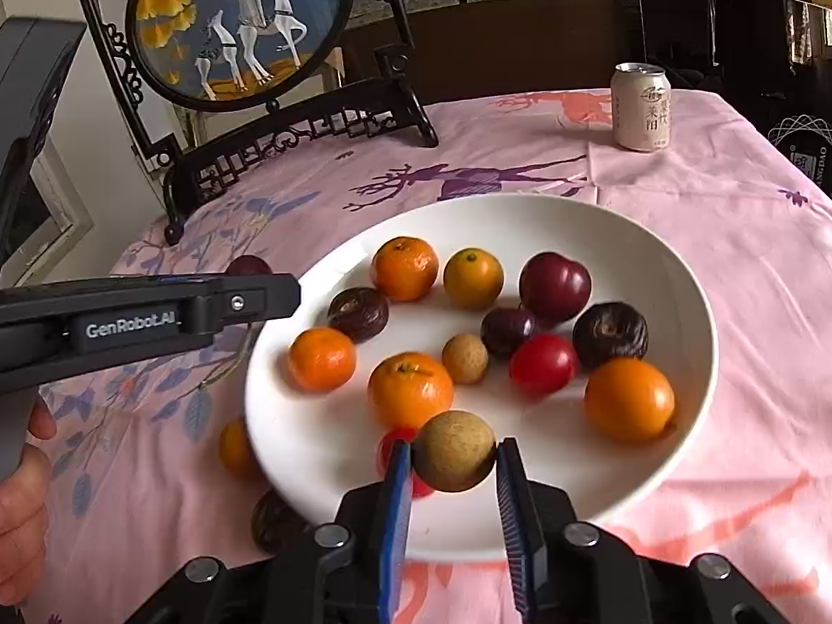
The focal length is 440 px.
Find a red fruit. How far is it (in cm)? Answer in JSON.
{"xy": [544, 363], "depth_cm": 20.2}
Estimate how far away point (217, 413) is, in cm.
26.0
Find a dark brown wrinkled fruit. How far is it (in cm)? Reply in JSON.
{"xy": [358, 312], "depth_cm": 25.8}
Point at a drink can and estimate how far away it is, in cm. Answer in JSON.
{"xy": [643, 94], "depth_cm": 35.7}
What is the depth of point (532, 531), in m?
0.08
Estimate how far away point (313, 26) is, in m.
0.43
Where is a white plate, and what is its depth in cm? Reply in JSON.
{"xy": [314, 444], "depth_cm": 21.9}
